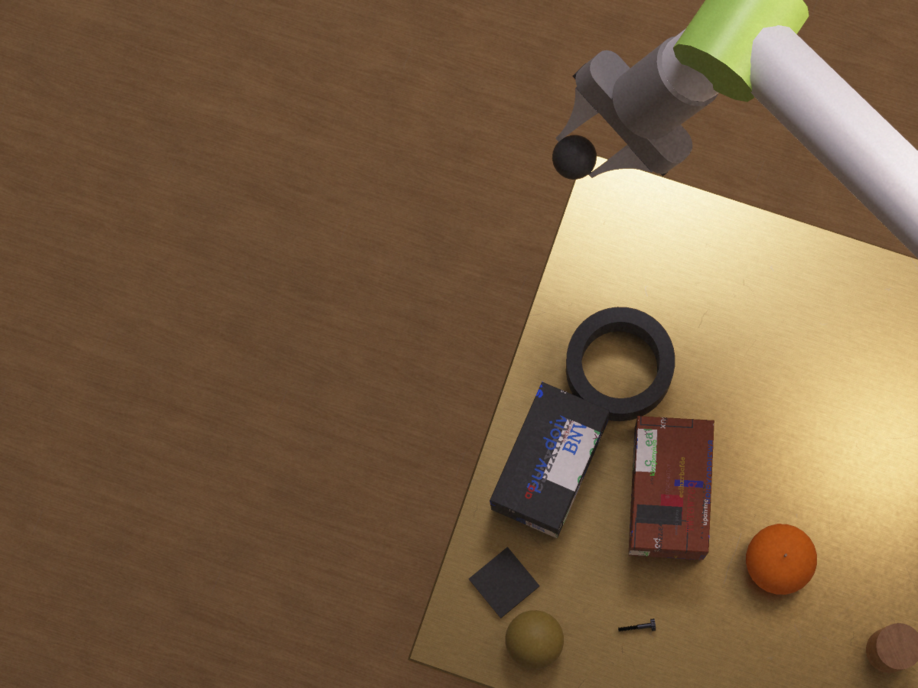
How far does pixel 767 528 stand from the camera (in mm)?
2165

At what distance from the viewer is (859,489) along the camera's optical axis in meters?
2.213

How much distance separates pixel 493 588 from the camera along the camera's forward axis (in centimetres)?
220.0

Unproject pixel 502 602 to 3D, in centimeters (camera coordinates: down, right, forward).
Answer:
(25.1, 4.3, 219.7)

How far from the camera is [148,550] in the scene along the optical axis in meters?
3.158

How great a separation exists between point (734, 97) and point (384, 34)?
1529 mm

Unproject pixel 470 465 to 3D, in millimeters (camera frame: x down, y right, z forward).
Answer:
(170, 16, 3164)

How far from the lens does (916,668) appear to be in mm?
2178

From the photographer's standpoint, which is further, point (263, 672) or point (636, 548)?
point (263, 672)

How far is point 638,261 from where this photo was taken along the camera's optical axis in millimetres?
2265

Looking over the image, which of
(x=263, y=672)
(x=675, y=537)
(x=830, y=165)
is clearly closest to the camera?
(x=830, y=165)

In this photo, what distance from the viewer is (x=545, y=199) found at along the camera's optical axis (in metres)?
3.234

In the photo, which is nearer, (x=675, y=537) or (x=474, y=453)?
(x=675, y=537)

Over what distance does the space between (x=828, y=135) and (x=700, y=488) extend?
1.683 ft

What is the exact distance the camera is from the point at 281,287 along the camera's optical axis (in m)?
3.223

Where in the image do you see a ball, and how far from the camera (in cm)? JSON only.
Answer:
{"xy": [574, 157], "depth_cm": 198.8}

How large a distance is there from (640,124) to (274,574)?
4.645ft

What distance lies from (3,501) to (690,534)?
1.353 m
